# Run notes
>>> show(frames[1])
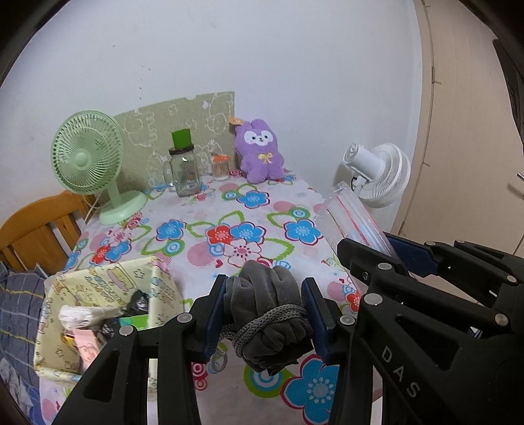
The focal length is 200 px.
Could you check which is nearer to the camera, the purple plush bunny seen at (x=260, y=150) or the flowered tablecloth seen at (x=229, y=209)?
The flowered tablecloth, by the look of it.
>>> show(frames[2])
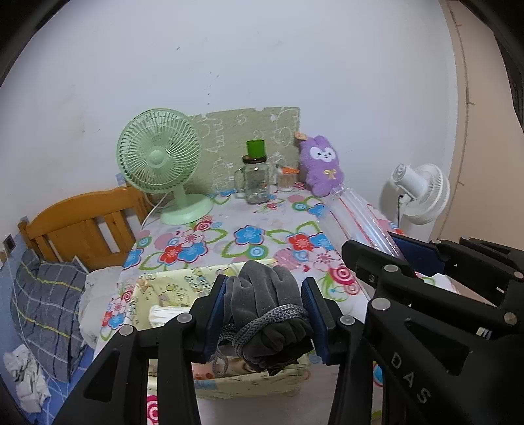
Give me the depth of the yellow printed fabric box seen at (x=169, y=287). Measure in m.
Looks like 0.254 metres.
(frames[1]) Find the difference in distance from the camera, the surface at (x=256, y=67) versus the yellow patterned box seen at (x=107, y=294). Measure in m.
Estimated 0.292 metres.
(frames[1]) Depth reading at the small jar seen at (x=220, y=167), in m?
That's 0.591 metres.
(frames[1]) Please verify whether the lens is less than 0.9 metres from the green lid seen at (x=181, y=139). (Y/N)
Y
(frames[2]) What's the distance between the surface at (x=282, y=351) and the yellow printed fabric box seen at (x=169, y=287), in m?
Close to 0.225 metres.
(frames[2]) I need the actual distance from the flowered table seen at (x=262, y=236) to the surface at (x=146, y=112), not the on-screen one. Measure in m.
Roughly 0.400 metres.
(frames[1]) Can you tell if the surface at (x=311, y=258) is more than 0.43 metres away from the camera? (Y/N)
N
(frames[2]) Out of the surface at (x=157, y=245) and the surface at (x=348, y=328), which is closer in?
The surface at (x=348, y=328), it seems.
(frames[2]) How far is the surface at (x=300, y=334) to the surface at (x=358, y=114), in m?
Approximately 0.820 metres.
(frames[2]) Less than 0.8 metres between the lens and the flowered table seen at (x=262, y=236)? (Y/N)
Y
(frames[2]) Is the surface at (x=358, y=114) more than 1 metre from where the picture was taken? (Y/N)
N
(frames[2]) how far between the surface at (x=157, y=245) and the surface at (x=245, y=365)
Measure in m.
Just about 0.404 metres.
